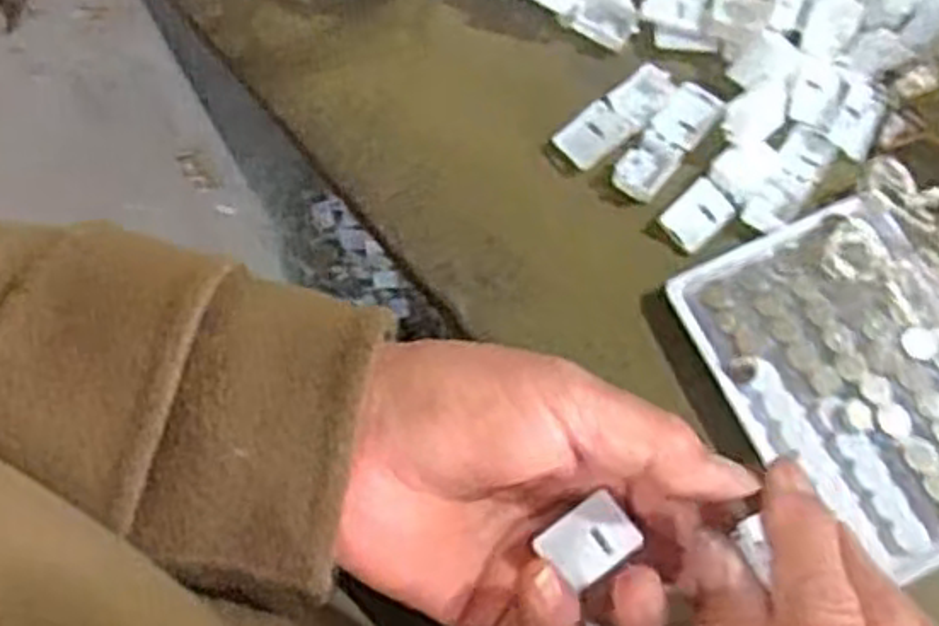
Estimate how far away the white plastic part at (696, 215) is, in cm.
40.3
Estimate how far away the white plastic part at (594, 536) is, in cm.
28.7
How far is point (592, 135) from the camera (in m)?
0.42
